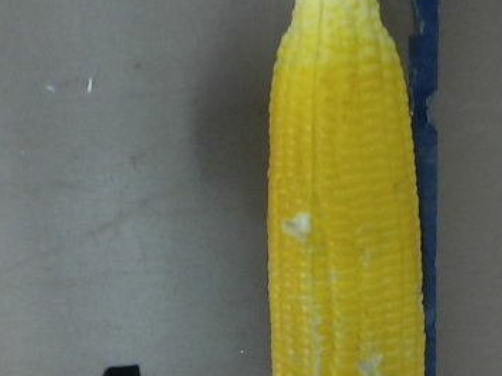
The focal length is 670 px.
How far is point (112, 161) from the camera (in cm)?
23.0
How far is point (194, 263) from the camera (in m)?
0.242
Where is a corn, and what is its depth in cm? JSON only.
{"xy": [343, 197], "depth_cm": 18.8}
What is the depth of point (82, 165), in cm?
23.0
